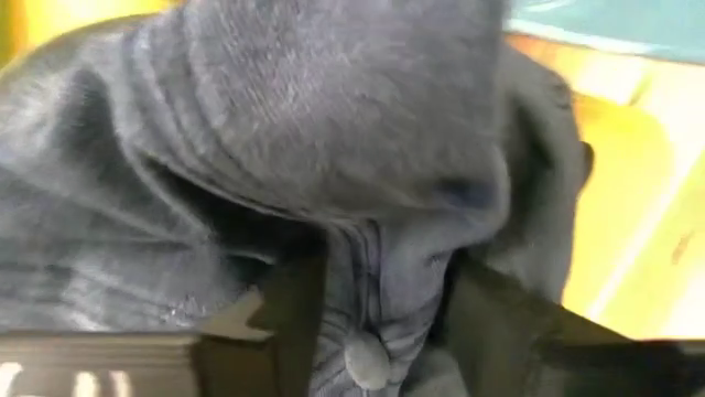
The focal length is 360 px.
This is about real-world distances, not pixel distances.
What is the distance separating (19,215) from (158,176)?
43 mm

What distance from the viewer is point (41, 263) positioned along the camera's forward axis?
0.322ft

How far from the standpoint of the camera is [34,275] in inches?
3.93

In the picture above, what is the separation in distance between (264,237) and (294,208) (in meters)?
0.02

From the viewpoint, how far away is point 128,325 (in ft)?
0.34

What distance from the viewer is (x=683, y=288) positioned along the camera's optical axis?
7.28 inches

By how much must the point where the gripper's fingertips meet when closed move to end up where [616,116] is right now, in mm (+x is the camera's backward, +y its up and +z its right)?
(-48, 57, 107)

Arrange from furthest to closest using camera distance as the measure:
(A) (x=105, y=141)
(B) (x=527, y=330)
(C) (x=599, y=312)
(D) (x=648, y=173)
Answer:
(C) (x=599, y=312), (D) (x=648, y=173), (A) (x=105, y=141), (B) (x=527, y=330)

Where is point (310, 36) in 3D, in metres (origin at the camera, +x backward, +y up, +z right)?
(-0.068, 0.031, -0.009)

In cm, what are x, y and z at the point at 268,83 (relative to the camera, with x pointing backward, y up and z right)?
(-7.1, 2.3, -1.7)

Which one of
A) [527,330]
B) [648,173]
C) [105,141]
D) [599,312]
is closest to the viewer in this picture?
[527,330]

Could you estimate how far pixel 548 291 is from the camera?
92 mm

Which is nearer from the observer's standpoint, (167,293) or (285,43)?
(285,43)

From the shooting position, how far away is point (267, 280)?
0.08m

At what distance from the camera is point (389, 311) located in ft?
0.31

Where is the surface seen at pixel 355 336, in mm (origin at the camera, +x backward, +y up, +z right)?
(-99, -37, 0)

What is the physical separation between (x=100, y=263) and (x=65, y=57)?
0.173 ft

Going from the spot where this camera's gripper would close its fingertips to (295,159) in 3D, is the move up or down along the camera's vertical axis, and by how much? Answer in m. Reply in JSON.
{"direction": "up", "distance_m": 0.028}

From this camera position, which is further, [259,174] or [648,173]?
[648,173]

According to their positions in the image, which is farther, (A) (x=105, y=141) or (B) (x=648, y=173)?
(B) (x=648, y=173)

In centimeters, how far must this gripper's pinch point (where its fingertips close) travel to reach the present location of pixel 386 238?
2.3

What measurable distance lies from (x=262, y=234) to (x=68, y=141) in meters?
0.05

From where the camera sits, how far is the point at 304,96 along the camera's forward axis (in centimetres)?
7.0

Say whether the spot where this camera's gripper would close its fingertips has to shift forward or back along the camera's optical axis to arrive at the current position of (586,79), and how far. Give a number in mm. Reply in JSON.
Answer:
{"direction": "forward", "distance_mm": 44}

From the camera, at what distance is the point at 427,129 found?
72 mm

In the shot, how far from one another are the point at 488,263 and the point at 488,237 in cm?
1.1
